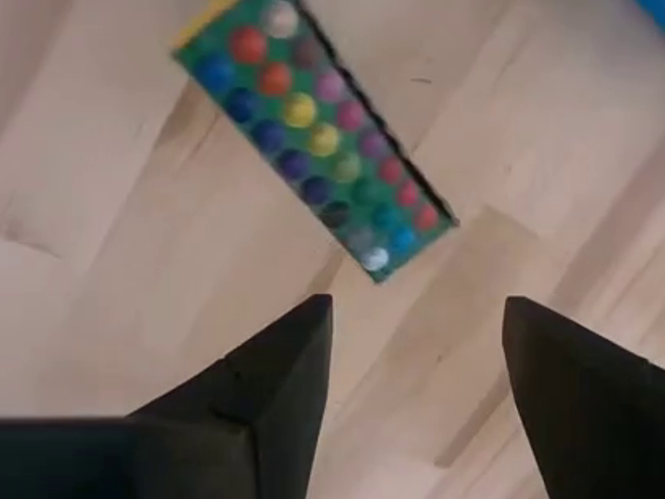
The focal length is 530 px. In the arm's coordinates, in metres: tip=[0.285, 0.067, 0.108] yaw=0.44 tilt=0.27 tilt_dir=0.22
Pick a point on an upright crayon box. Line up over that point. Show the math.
Upright crayon box: at (310, 121)
Spot straight below the gripper: (399, 264)
Offset right in the picture ≈ -0.019 m
Offset up in the picture ≈ 0.037 m
Picture right, in the arm's axes = (cos(yaw), sin(yaw)) = (cos(0.44), sin(0.44)) = (0.905, 0.426)
Picture up, in the arm's axes = (-sin(yaw), cos(yaw)) = (-0.426, 0.905)
Move = offset right × picture right + offset up × picture up = -0.019 × (0.905, 0.426) + 0.037 × (-0.426, 0.905) = (-0.033, 0.025) m
Goal = tip + move = (0.285, 0.067) + (-0.033, 0.025) = (0.252, 0.092) m
Length of the move = √((-0.033)² + 0.025²) = 0.041 m
Already lined up (within 0.02 m)? 0.041 ≥ 0.02, so no
